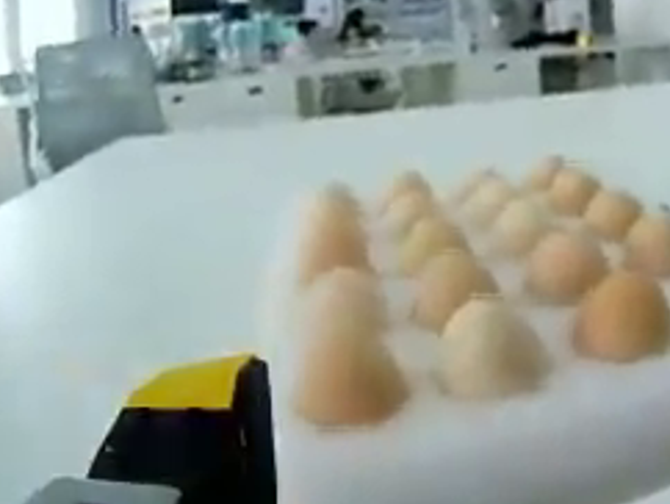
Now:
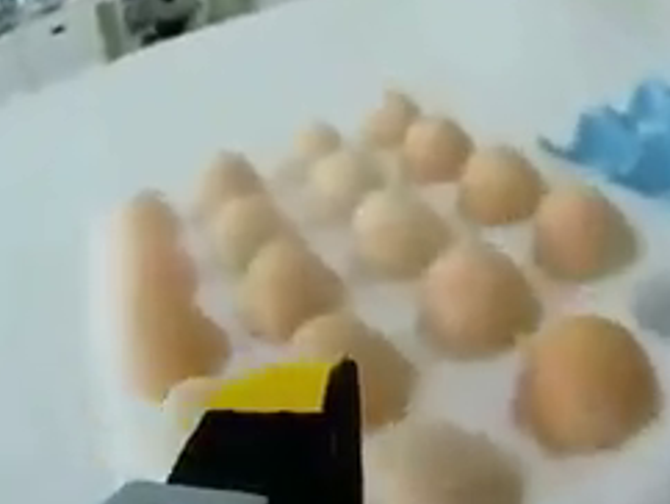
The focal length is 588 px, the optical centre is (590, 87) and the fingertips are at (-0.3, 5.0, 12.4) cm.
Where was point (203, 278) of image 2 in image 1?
[373, 241]
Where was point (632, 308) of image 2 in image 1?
out of view
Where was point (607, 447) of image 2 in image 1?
[620, 363]
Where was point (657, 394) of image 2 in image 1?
out of view
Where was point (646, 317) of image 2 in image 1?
out of view
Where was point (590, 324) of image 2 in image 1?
[636, 281]
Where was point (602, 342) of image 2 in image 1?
[638, 290]
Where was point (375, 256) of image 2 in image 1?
[507, 245]
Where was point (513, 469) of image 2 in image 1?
[549, 363]
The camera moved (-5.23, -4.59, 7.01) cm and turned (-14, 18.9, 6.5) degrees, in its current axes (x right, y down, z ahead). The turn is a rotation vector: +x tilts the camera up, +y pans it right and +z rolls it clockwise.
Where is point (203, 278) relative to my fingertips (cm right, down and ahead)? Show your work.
In image 1: (373, 241)
Lens distortion: too large to triangulate
Depth by eye ≈ 20.0 cm
Right of the camera ≈ -16.4 cm
Down from the camera ≈ 8.1 cm
From the fingertips = (right, down, depth) - fingertips = (-16.4, 8.1, 20.0) - (-0.3, 5.0, 12.4) = (-16.1, 3.1, 7.6) cm
Would the fingertips close on that exact spot? no
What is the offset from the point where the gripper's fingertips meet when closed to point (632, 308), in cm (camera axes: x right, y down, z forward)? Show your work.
In image 1: out of view, so can't triangulate
Depth by eye ≈ 19.2 cm
Right of the camera ≈ 1.4 cm
Down from the camera ≈ 7.6 cm
From the fingertips = (right, down, depth) - fingertips = (1.4, 7.6, 19.2) - (-0.3, 5.0, 12.4) = (1.7, 2.6, 6.8) cm
Would the fingertips close on that exact spot? no
